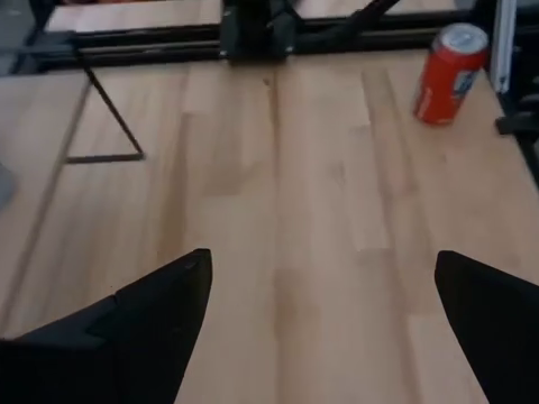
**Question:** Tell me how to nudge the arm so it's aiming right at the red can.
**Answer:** right 7.0 in, up 3.0 in

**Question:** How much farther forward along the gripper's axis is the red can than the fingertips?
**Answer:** 14.1 in

